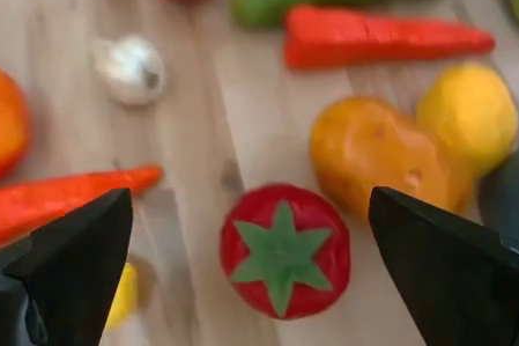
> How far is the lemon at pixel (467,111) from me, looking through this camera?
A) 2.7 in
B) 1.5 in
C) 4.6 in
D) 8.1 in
D
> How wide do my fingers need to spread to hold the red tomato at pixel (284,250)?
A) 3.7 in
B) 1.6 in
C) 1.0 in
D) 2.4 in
D
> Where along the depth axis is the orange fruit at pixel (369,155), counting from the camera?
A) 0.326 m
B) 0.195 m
B
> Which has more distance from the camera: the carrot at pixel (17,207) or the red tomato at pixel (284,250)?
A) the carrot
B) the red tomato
A
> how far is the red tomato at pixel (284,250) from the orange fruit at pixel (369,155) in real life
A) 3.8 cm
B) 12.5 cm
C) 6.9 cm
C
